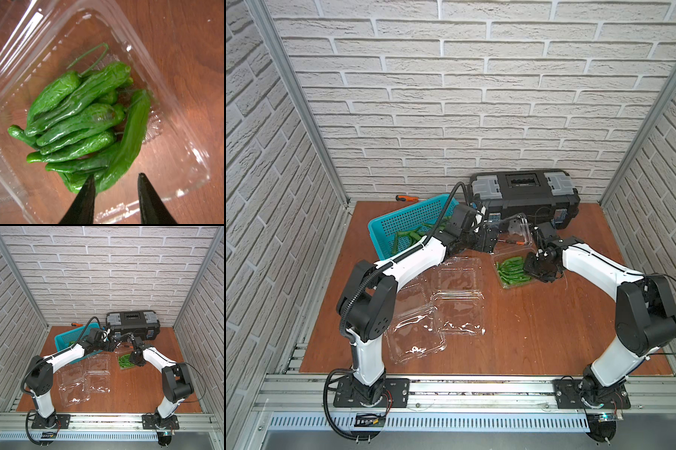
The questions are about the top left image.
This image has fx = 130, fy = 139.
**What is the full left/right, up/down, forward/back move of the jaws toward the small green peppers located at (80, 120) in mm?**
Head 36 mm to the left, 32 mm up and 33 mm forward.

**In 3D, how far are the fingertips from the open container located at (177, 147) in mm?**
Roughly 75 mm.

